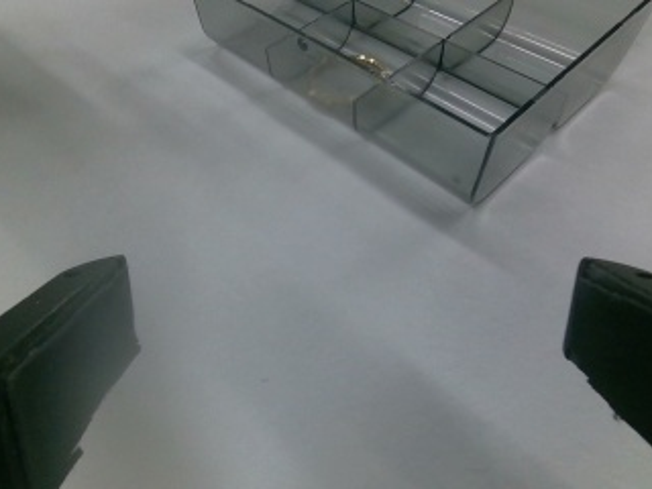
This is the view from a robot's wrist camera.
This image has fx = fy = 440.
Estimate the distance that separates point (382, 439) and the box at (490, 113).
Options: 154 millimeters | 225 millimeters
154 millimeters
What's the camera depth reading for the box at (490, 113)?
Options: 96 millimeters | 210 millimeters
210 millimeters
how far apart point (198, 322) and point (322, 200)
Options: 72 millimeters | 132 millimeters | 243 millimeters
72 millimeters
